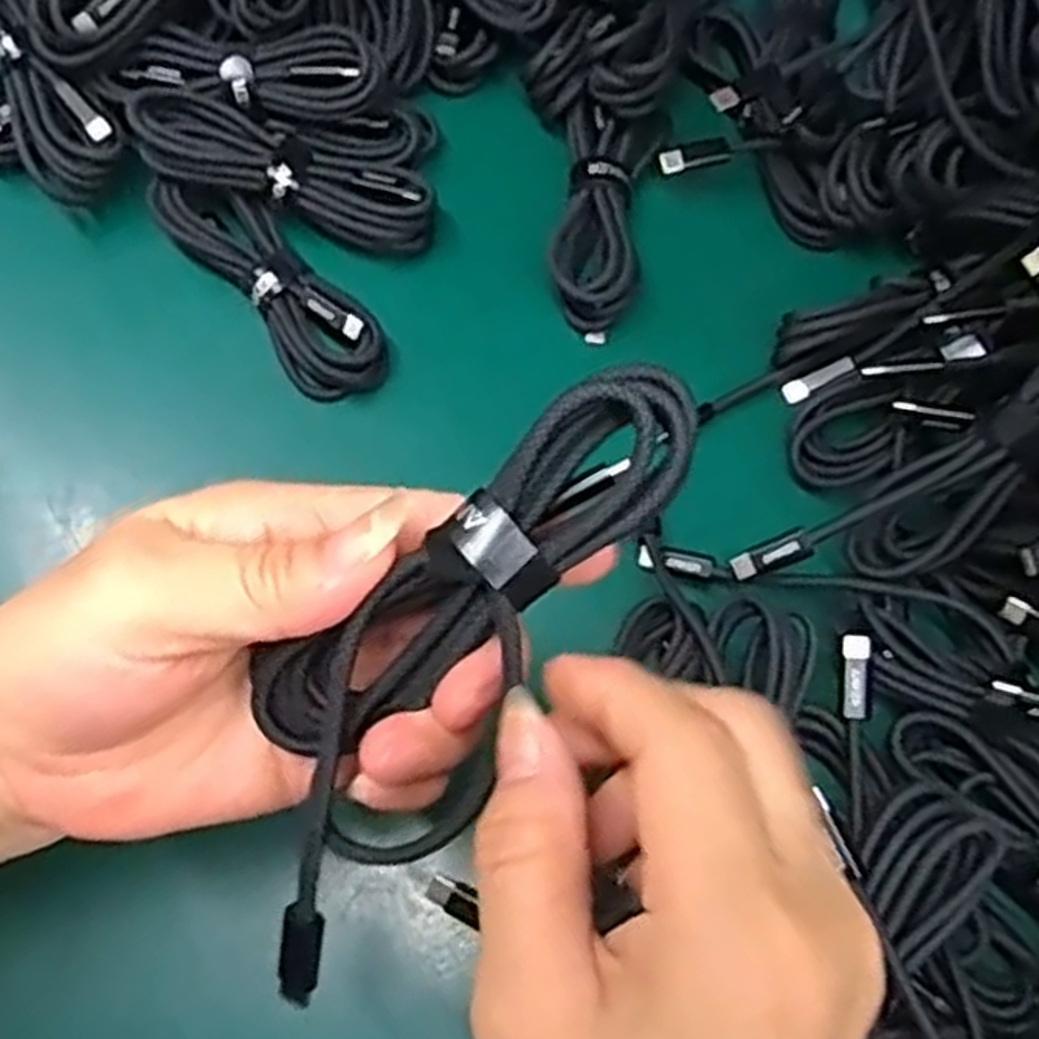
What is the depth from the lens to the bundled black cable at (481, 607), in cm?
22.7
